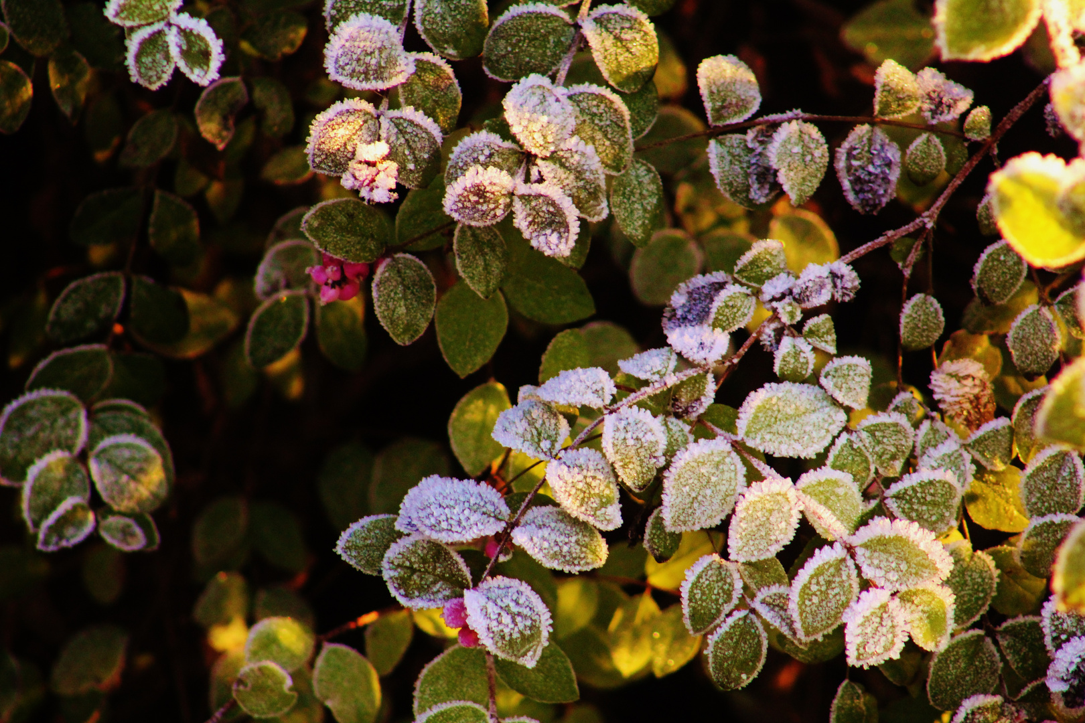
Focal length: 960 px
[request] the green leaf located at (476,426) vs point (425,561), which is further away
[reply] green leaf located at (476,426)
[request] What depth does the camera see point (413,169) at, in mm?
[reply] 181
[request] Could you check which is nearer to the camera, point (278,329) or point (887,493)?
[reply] point (887,493)
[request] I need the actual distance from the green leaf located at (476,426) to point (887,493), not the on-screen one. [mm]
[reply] 91
